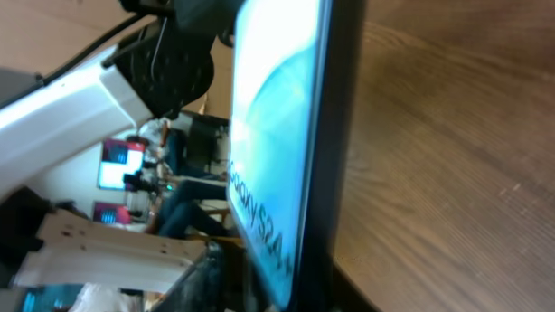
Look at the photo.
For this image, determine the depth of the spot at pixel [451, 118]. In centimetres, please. 29.6 centimetres
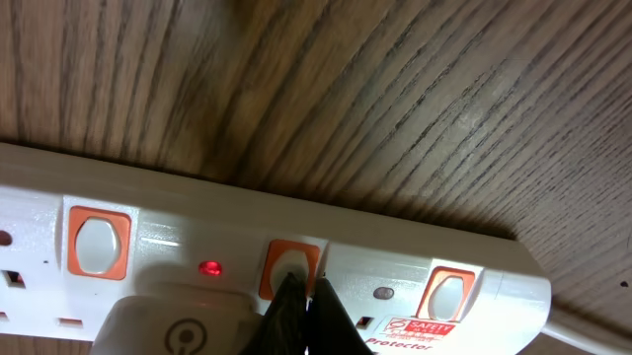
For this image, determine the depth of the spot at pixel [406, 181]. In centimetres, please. 10.9 centimetres
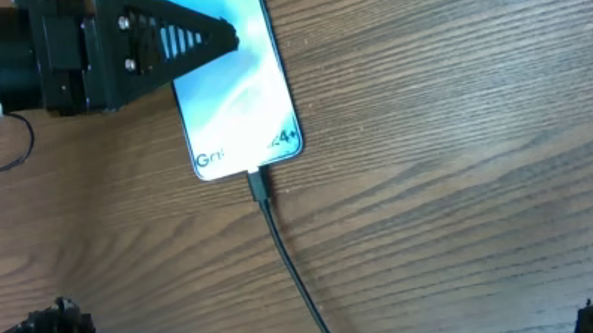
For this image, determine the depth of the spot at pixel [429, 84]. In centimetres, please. 29.4 centimetres
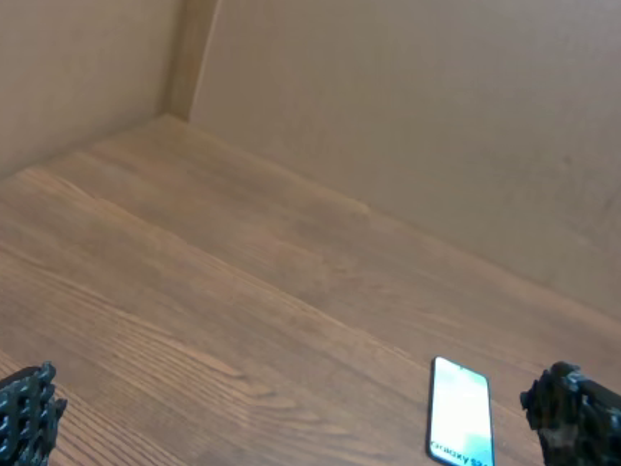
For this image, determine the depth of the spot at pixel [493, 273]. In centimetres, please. 90.7 centimetres
